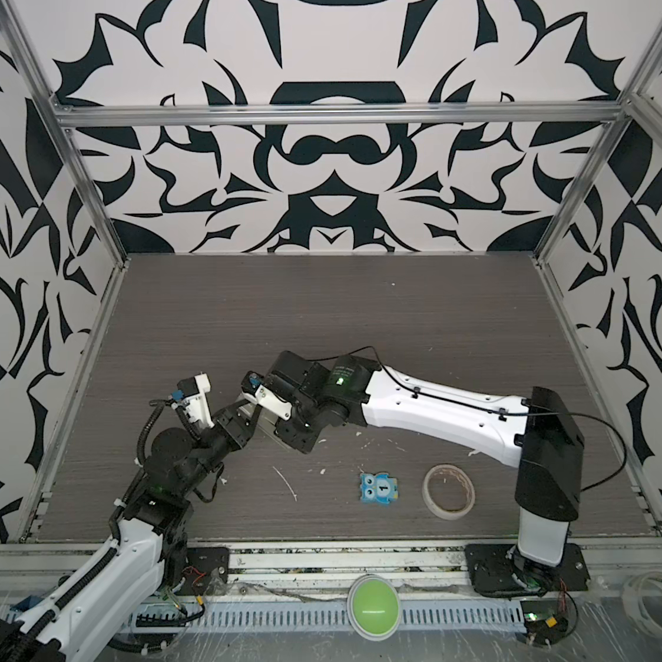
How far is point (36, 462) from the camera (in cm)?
92.5
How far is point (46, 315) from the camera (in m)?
0.952
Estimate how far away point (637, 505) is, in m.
0.838
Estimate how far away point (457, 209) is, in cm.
117.7
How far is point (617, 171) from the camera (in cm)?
99.9
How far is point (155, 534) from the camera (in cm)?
59.5
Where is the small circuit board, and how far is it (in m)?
(544, 622), 0.717 m
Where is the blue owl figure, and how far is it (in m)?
(382, 487), 0.828 m
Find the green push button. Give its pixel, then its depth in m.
(374, 603), 0.705 m
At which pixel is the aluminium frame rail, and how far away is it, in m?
(199, 111), 0.951 m
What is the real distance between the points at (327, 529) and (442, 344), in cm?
48.9
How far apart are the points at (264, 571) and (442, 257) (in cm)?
87.3
